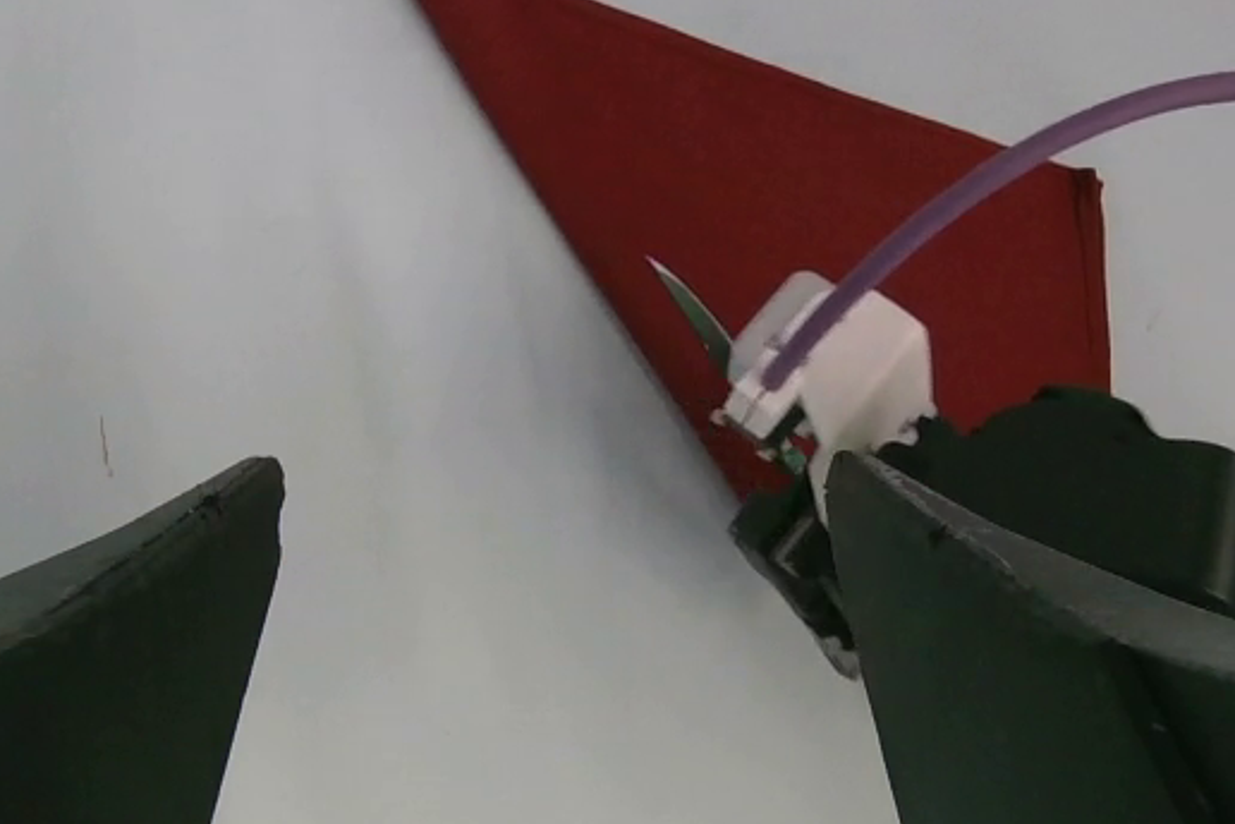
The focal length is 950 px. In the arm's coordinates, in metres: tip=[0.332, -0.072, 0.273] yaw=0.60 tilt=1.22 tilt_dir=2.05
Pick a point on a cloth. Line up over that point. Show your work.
Cloth: at (795, 171)
Going straight down, the gripper lands at: (348, 592)
Offset right in the image ≈ 0.225 m
Offset up in the image ≈ 0.228 m
Image right, in the arm's axes = (cos(yaw), sin(yaw)) = (cos(0.60), sin(0.60)) = (0.825, 0.565)
Image up, in the arm's axes = (-sin(yaw), cos(yaw)) = (-0.565, 0.825)
Move = offset right * image right + offset up * image up = 0.225 * (0.825, 0.565) + 0.228 * (-0.565, 0.825) = (0.057, 0.315) m
Target = tip + move = (0.332, -0.072) + (0.057, 0.315) = (0.389, 0.243) m
Length of the move = sqrt(0.057^2 + 0.315^2) = 0.320 m
Already lined up (within 0.02 m)? 0.320 >= 0.02, so no
